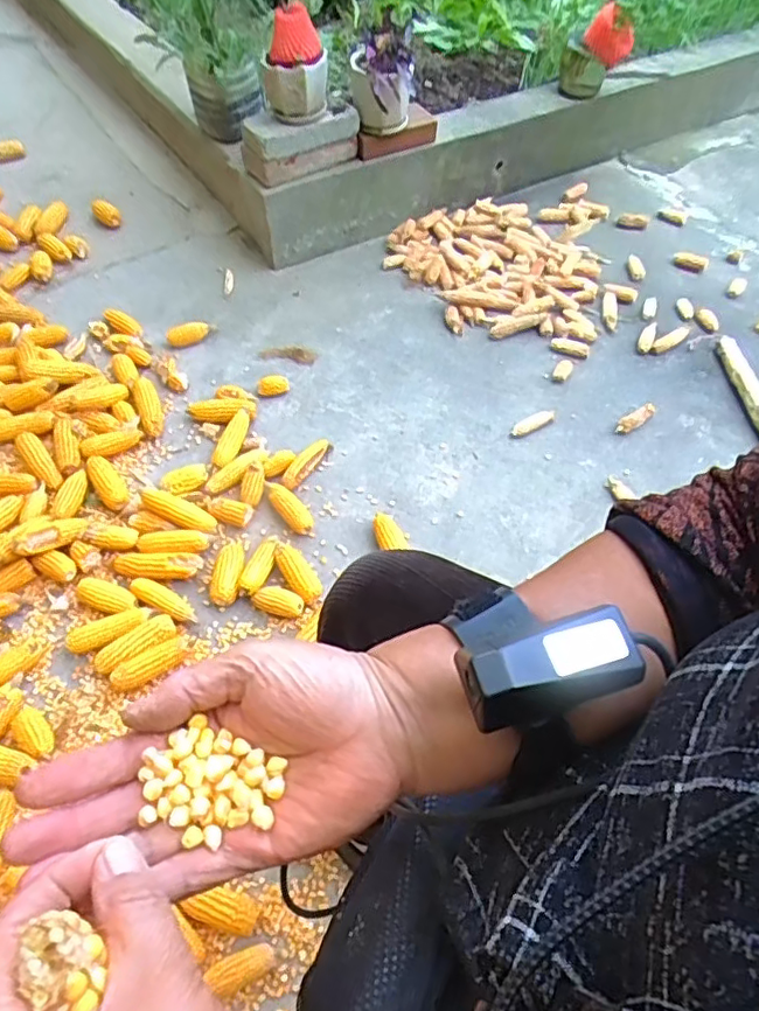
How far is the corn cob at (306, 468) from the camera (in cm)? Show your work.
Opposite edges: (327, 440), (284, 486)
Physical span ≈ 11.9 cm
Apparent span = √((327 - 284)² + (486 - 440)²) = 63 px
Focal length ≈ 650 px
Distance = focal length · physical span / apparent span = 650 · 11.9 / 63 = 122.8 cm
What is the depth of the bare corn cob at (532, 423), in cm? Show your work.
Opposite edges: (509, 435), (554, 413)
Physical span ≈ 10.1 cm
Apparent span = √((554 - 509)² + (435 - 413)²) = 50 px
Distance = focal length · physical span / apparent span = 650 · 10.1 / 50 = 131.3 cm
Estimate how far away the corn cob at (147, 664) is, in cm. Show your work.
Opposite edges: (110, 687), (187, 645)
Physical span ≈ 13.4 cm
Apparent span = √((187 - 110)² + (687 - 645)²) = 88 px
Distance = focal length · physical span / apparent span = 650 · 13.4 / 88 = 99.0 cm
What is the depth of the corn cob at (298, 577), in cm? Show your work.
Opposite edges: (276, 546), (319, 599)
Physical span ≈ 11.7 cm
Apparent span = √((319 - 276)² + (599 - 546)²) = 68 px
Distance = focal length · physical span / apparent span = 650 · 11.7 / 68 = 111.8 cm
